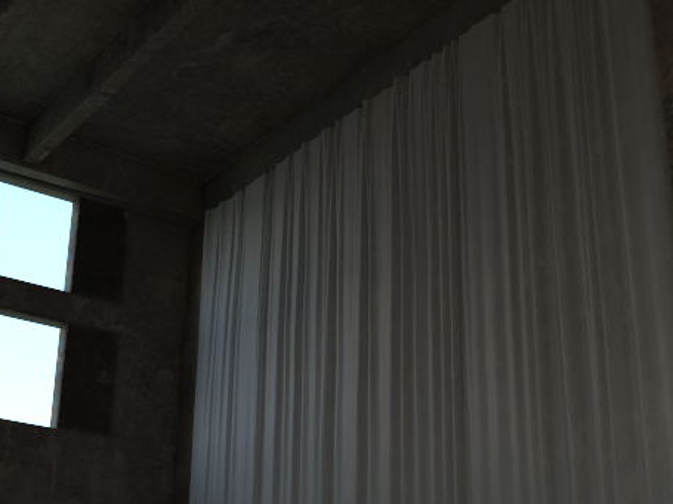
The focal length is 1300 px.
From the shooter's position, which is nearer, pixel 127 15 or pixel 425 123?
pixel 425 123

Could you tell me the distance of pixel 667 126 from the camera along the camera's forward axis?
10.8 metres

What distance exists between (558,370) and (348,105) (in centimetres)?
538

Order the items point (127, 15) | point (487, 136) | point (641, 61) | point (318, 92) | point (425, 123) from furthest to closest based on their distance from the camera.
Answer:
point (318, 92)
point (127, 15)
point (425, 123)
point (487, 136)
point (641, 61)

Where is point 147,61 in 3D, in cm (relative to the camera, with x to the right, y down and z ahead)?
(-204, -205, 1423)

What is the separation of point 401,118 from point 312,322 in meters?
2.45

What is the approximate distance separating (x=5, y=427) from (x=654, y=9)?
8.91 metres

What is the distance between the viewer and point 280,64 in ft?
50.0

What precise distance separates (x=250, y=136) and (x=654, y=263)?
7617 mm

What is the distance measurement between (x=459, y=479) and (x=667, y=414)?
2425 millimetres

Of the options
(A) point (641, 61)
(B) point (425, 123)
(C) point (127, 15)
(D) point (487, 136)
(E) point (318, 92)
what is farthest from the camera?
(E) point (318, 92)

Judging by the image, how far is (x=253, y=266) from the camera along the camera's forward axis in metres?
15.9

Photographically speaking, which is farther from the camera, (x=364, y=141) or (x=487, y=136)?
(x=364, y=141)

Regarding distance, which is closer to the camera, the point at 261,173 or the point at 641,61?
the point at 641,61

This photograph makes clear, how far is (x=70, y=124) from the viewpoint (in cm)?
1553

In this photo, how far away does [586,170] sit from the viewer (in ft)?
36.8

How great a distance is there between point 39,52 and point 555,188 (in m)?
6.68

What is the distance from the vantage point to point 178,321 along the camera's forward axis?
17349 mm

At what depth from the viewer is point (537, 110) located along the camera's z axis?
1210cm

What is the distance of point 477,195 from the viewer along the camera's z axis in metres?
12.5

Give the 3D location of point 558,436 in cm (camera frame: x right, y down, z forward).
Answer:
(186, 155, 1075)

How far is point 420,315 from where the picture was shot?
12730mm

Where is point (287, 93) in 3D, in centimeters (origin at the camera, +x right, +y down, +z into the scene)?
(-58, -190, 1583)
